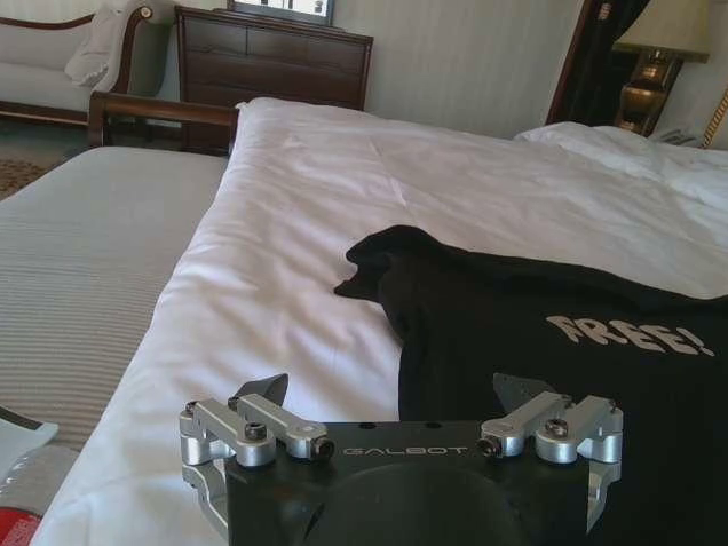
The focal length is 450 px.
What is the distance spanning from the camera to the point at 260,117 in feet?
4.314

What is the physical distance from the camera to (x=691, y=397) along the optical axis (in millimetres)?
367

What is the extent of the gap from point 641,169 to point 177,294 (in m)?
1.363

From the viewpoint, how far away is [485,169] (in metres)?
1.064

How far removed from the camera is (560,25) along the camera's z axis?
11.063ft

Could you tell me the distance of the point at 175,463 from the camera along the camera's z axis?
10.50 inches

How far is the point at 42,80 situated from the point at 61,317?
2642 mm

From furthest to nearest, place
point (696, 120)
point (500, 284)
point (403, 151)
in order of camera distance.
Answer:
point (696, 120)
point (403, 151)
point (500, 284)

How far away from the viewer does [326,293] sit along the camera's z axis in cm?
44.8

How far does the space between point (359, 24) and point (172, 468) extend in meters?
3.478

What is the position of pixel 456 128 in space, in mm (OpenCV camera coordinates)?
(737, -1153, 3619)

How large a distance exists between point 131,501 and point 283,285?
0.807 feet

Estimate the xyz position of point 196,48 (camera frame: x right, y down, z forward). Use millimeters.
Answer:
(-1000, -1338, 2704)

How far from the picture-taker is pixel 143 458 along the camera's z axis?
269 millimetres

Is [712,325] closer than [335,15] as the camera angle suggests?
Yes

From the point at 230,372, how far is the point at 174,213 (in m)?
0.793

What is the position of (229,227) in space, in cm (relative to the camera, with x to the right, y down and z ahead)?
(-17.2, -5.8, 57.9)

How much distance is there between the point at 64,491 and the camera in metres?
0.273

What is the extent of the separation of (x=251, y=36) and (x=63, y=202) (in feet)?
6.983

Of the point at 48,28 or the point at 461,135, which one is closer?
the point at 461,135

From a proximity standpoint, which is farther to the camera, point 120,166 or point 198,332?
point 120,166

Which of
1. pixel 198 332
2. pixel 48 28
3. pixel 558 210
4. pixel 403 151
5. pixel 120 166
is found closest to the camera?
pixel 198 332

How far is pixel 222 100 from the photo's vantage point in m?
2.859
